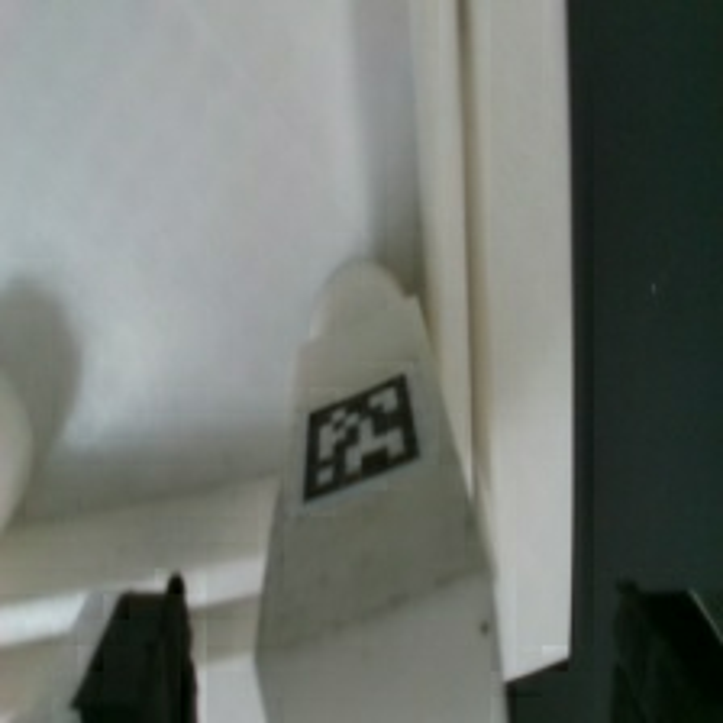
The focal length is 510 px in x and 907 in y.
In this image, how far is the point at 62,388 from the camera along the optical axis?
0.488ft

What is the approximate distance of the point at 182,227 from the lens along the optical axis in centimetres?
14.1

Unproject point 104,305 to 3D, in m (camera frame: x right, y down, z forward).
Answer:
(-0.074, -0.008, 0.145)

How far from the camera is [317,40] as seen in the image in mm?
133

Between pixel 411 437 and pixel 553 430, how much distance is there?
0.064m

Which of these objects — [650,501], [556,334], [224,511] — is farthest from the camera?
[650,501]

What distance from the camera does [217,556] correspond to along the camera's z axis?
137 mm

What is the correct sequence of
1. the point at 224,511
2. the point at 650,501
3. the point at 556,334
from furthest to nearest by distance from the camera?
the point at 650,501 > the point at 224,511 > the point at 556,334

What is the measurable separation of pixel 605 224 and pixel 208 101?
0.114 m

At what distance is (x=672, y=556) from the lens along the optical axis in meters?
0.176

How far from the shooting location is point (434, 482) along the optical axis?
3.00 inches

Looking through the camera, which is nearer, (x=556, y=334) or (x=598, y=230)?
(x=556, y=334)

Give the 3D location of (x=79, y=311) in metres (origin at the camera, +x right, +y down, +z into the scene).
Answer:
(-0.081, -0.007, 0.144)

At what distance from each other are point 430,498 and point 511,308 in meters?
0.062

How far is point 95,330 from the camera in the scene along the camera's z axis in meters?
0.146

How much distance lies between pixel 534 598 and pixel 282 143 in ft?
0.328

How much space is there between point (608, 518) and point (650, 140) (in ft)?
0.229

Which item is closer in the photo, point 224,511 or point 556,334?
point 556,334

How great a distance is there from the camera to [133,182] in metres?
0.138

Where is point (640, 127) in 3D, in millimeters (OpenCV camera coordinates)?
(78, -37, 146)

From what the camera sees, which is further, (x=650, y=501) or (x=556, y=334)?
(x=650, y=501)

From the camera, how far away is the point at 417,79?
0.130 meters

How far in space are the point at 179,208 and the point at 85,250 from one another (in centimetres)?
2.7
